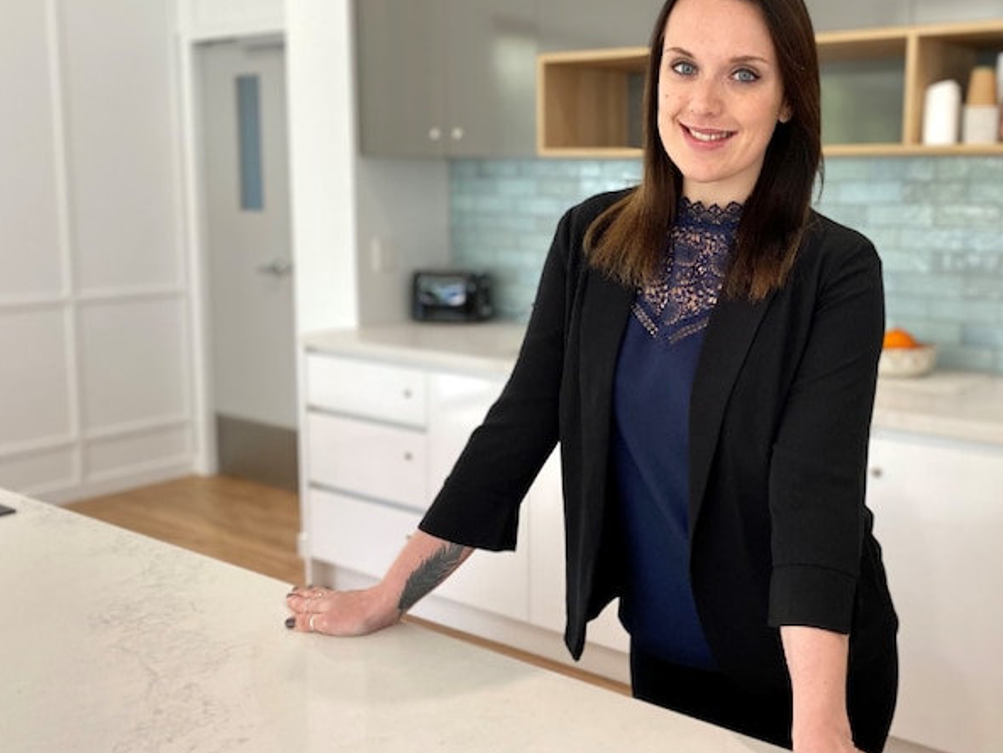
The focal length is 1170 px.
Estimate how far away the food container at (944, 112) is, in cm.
286.7
